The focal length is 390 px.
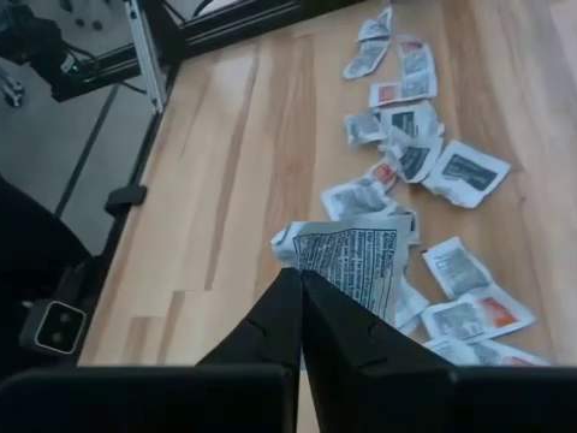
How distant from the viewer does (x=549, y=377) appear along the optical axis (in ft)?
0.120

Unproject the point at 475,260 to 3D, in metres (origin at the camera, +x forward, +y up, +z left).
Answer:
(0.280, -0.031, -0.129)

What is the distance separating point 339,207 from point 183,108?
303 millimetres

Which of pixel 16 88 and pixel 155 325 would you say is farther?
pixel 16 88

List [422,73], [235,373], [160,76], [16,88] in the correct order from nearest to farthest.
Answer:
[235,373] < [422,73] < [160,76] < [16,88]

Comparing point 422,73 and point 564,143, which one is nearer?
point 564,143

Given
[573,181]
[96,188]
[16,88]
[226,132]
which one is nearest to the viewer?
[573,181]

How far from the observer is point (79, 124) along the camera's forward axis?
93.40 inches

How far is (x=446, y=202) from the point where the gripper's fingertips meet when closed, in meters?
0.242

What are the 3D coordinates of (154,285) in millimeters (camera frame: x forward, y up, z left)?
(387, -70, 136)

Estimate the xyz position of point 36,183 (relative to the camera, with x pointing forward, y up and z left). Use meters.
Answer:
(2.194, 0.195, 1.487)

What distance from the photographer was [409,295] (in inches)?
11.09

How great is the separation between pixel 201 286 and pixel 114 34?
10.223ft

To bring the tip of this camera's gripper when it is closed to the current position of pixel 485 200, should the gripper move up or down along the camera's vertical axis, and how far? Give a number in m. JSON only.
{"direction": "up", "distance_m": 0.031}

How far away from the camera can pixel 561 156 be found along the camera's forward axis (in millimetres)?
302

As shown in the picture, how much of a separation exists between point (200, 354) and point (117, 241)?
0.192 meters

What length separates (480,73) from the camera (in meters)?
0.371

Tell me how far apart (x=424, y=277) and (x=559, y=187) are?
115mm

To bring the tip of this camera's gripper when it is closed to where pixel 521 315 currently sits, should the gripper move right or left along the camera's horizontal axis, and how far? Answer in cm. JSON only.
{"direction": "right", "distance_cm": 14.4}

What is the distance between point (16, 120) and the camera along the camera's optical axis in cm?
280.4

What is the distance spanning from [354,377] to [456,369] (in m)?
0.028

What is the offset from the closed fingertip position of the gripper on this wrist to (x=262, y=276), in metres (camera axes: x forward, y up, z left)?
(0.236, -0.034, 0.026)

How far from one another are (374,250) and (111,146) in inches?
88.88

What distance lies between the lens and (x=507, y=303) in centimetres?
26.2

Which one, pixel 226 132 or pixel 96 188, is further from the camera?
pixel 96 188

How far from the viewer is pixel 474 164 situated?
32.1cm

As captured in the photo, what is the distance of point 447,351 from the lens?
25.8cm
